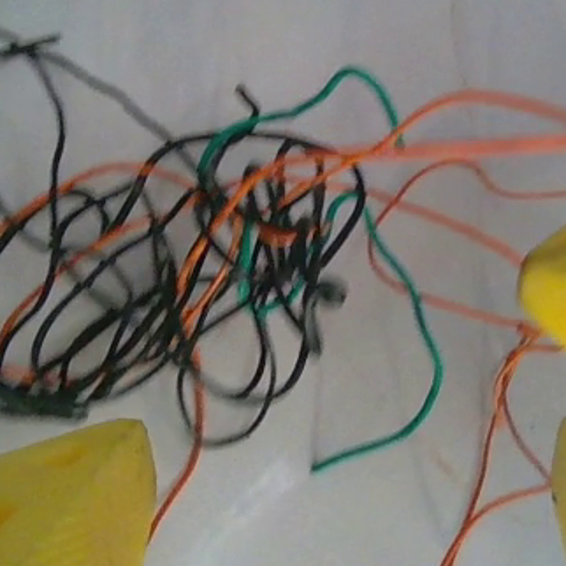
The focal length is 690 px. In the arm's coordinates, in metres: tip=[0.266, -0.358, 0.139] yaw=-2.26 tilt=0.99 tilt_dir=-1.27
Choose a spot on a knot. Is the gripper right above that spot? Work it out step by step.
Knot: pixel (166, 285)
Spot straight below the gripper: (68, 443)
Offset right in the image ≈ 0.023 m
Offset up in the image ≈ 0.045 m
Image right, in the arm's axes = (cos(yaw), sin(yaw)) = (cos(-2.26), sin(-2.26)) = (-0.636, -0.772)
Image up, in the arm's axes = (-sin(yaw), cos(yaw)) = (0.772, -0.636)
Move = offset right × image right + offset up × image up = 0.023 × (-0.636, -0.772) + 0.045 × (0.772, -0.636) = (0.020, -0.046) m
Goal = tip + move = (0.266, -0.358) + (0.020, -0.046) = (0.286, -0.404) m
Distance to move = √(0.020² + (-0.046)²) = 0.050 m
Lined up (within 0.02 m)? 0.050 ≥ 0.02, so no
